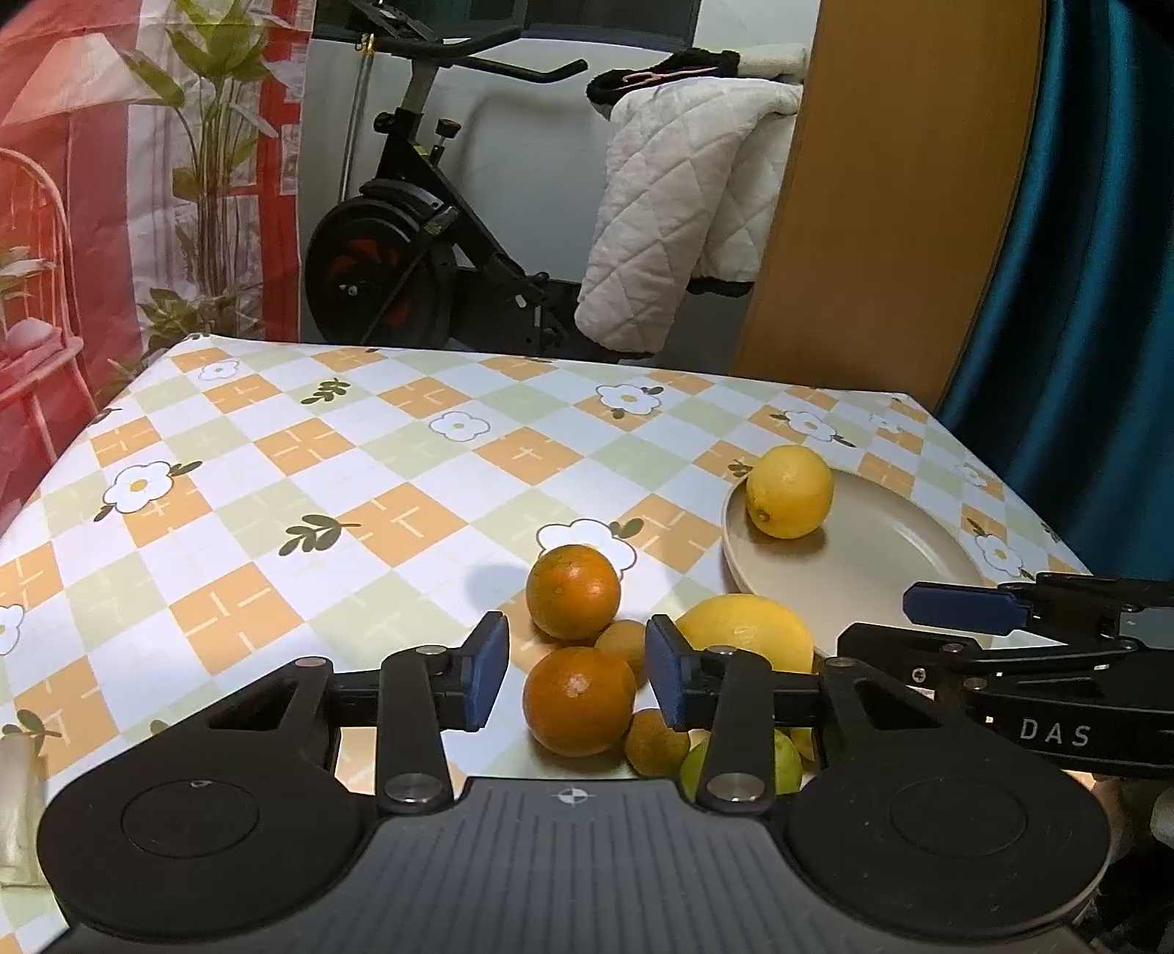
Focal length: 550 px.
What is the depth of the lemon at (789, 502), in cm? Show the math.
Real size ≈ 5.6 cm
Edges: (789, 445), (789, 539)
Size in the image = 539 - 445 = 94 px
Distance from the camera = focal length × real size / size in the image = 550 × 5.6 / 94 = 32.8 cm
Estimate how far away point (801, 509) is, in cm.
30.2
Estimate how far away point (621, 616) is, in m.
0.272
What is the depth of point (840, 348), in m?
0.663
